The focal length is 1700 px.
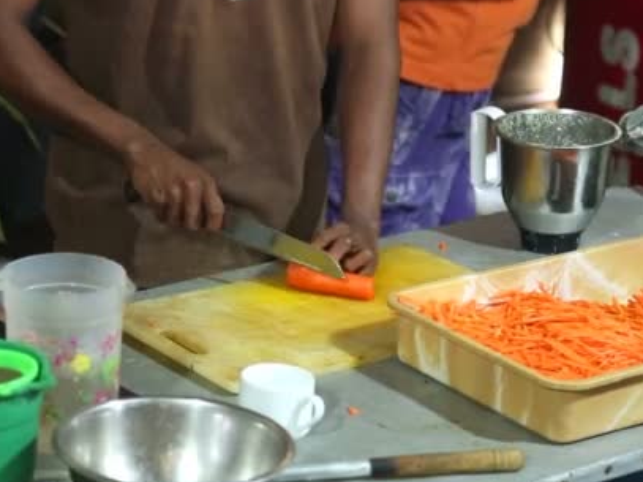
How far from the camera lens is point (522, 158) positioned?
2.93 meters

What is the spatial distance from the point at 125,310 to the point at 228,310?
0.53 ft

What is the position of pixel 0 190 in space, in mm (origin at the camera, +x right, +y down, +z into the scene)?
(-870, -137, 4655)

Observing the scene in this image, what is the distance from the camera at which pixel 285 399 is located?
224 centimetres

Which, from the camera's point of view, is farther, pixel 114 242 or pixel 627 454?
pixel 114 242

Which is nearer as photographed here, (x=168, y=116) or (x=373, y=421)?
(x=373, y=421)

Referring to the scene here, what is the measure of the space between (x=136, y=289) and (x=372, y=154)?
0.53 metres

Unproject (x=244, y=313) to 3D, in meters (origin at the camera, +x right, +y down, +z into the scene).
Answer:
(-0.12, 0.11, 2.67)

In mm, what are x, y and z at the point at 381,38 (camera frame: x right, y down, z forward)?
(113, -381, 3206)

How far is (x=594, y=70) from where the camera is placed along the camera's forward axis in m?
5.10

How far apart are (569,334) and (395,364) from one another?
27 centimetres

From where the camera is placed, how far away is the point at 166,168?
280 centimetres

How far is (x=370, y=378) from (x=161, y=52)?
0.82 metres

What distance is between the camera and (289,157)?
316cm

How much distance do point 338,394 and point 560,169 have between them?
0.70 metres

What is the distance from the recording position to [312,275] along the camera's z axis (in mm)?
2746

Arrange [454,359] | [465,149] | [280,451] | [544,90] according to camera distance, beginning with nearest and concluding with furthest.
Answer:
[280,451], [454,359], [465,149], [544,90]

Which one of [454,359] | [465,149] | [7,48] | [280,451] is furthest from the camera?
[465,149]

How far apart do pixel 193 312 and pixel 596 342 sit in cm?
65

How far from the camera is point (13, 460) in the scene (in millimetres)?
2035

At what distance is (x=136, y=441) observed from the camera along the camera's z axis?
208 cm

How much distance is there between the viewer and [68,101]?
2882mm

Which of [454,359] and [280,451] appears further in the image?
[454,359]
